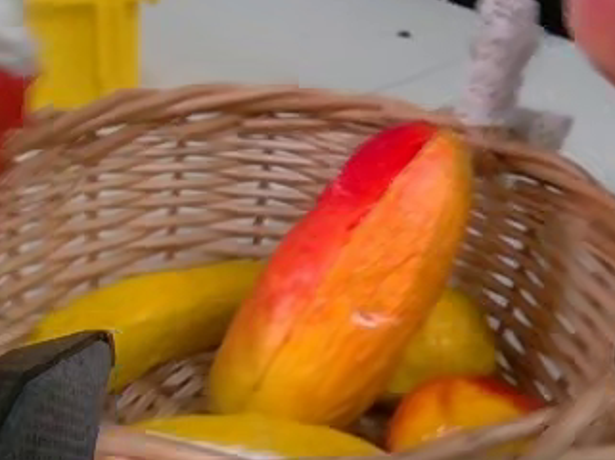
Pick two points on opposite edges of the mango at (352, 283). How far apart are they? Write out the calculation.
Real size: about 4.6 cm
Opposite edges: (285, 241), (421, 327)
Apparent size = sqrt((421 - 285)^2 + (327 - 241)^2) = 161 px
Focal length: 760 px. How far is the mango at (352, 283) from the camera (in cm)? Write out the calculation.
Depth = focal length * real size / apparent size = 760 * 4.6 / 161 = 21.7 cm
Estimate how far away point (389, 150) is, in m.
0.214
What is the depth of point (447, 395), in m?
0.214
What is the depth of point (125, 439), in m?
0.115
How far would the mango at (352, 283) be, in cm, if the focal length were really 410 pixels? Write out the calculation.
Depth = focal length * real size / apparent size = 410 * 4.6 / 161 = 11.7 cm
